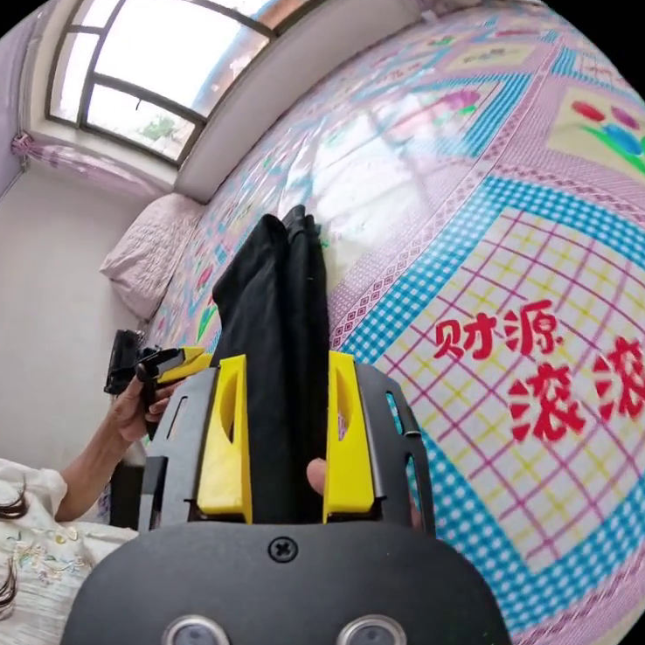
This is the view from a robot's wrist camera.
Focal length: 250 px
depth to the point at x=152, y=225: 1.63 m
direct distance the point at x=426, y=384–the point at x=128, y=241: 2.22 m
the point at x=426, y=384 depth (from camera): 0.18 m
camera depth of the point at x=331, y=302: 0.29 m
the point at x=152, y=225 ↔ the point at x=187, y=211 distance: 0.32 m
the point at x=187, y=211 farther than the point at x=128, y=241 by: 0.28 m
the point at x=138, y=230 or the point at x=407, y=339 farther away: The point at x=138, y=230
